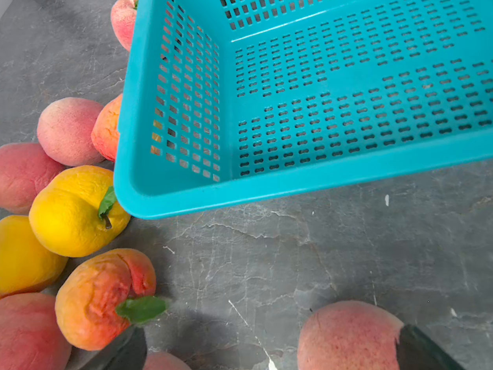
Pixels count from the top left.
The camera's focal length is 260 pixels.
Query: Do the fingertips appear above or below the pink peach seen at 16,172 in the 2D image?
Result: below
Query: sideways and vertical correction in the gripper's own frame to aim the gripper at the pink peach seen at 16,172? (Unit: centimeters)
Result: left by 26.0cm and down by 4.2cm
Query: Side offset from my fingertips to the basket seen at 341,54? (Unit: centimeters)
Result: right by 7.2cm
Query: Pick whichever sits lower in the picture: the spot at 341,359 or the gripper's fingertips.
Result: the spot at 341,359
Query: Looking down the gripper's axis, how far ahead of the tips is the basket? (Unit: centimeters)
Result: 23.9cm
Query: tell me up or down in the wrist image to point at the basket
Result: up
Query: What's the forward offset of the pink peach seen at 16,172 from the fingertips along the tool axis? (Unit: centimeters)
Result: 16.7cm
